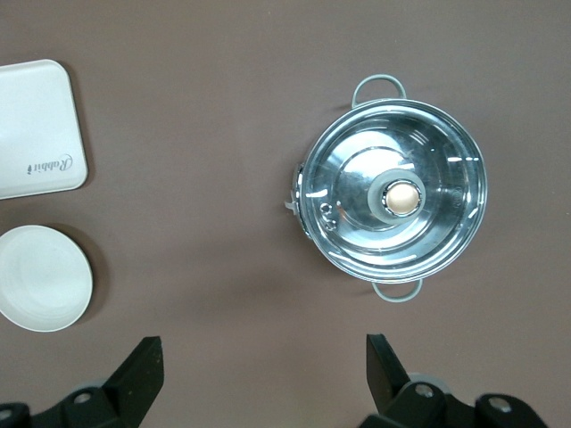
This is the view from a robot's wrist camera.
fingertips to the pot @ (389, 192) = 28.5 cm
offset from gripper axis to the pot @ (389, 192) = right 13.2 cm, up 5.9 cm
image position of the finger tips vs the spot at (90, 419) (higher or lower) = higher
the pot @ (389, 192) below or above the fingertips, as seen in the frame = above
